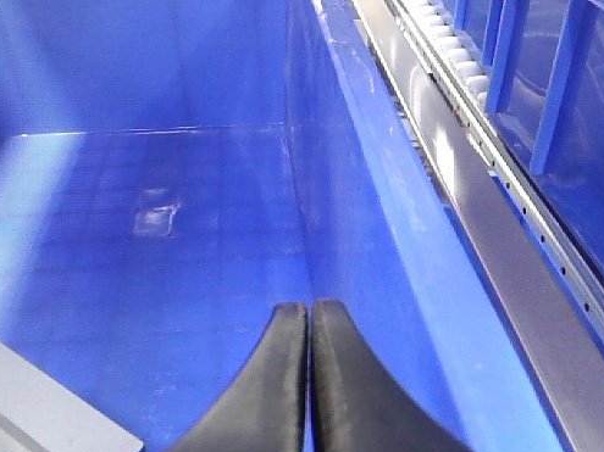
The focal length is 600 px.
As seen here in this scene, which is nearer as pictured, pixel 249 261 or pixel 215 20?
pixel 249 261

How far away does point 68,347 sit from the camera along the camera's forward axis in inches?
13.67

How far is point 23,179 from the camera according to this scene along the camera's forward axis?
47.9 cm

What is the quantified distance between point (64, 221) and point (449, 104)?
1.323 feet

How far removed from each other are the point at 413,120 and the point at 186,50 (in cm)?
20.2

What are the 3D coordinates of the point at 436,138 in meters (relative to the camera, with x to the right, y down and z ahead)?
(0.111, -0.073, 0.495)

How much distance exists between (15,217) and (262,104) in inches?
8.63

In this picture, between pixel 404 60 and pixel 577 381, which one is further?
pixel 404 60

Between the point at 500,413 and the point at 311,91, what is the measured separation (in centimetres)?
25.2

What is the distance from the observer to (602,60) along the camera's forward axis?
0.371m

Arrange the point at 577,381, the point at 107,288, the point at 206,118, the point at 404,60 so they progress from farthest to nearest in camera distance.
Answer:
the point at 404,60, the point at 206,118, the point at 107,288, the point at 577,381

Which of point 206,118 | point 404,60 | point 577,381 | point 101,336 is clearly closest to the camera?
point 577,381

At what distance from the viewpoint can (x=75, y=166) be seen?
493mm

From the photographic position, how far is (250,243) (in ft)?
1.371

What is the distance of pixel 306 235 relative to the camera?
396 millimetres

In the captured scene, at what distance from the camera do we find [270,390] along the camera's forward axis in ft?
0.277

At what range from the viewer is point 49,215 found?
0.443 m

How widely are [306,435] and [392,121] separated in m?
0.114

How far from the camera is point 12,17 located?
466mm

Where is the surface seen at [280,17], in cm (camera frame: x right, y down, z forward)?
(-1.8, -16.9, 48.3)

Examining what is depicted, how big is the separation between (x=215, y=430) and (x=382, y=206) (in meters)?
0.118

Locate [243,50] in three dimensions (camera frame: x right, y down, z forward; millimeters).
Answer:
(-49, -147, 499)

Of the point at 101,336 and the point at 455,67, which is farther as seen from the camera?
the point at 455,67
